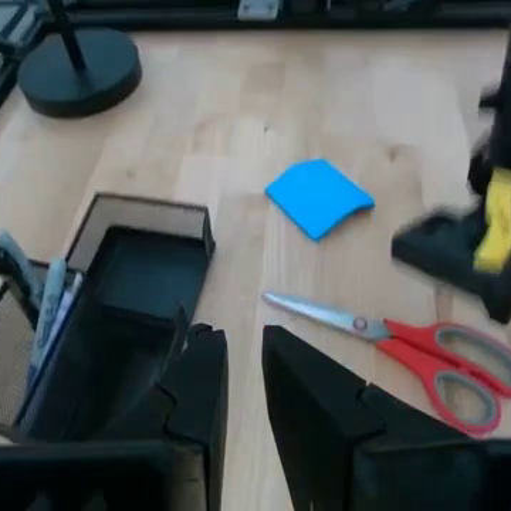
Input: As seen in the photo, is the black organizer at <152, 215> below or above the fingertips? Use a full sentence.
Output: In the photo, the black organizer at <152, 215> is above the fingertips.
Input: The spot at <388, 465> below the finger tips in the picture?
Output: Yes.
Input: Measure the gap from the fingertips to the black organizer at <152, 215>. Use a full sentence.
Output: From the end effector fingertips to the black organizer at <152, 215> it is 11.8 inches.
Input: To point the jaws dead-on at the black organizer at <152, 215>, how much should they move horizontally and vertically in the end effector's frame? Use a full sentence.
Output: Aligning the claw with the black organizer at <152, 215> in the gripper's own frame takes 2.0 inches left and 1.7 inches down.
